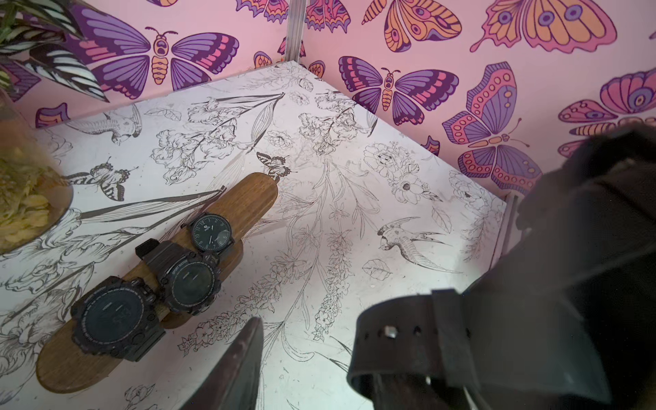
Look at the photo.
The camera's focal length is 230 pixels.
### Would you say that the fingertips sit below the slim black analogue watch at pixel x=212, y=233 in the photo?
Yes.

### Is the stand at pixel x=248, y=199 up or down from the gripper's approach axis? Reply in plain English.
To aim directly at the stand at pixel x=248, y=199, the end effector must shift, in its own frame, down.

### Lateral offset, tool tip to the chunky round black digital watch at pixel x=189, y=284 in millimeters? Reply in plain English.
The left/right gap between the gripper fingers and the chunky round black digital watch at pixel x=189, y=284 measures 118 mm to the left.

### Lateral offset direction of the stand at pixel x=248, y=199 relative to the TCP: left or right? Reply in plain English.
Relative to the end effector, the stand at pixel x=248, y=199 falls on the left.

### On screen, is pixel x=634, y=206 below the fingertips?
No.

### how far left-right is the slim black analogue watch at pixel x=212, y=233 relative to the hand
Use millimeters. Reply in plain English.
To line the gripper up with the slim black analogue watch at pixel x=212, y=233, it needs to move 113 mm to the left.

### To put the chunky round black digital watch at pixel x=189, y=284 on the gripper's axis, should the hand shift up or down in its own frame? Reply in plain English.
For pointing at the chunky round black digital watch at pixel x=189, y=284, the required vertical shift in the gripper's frame is down.

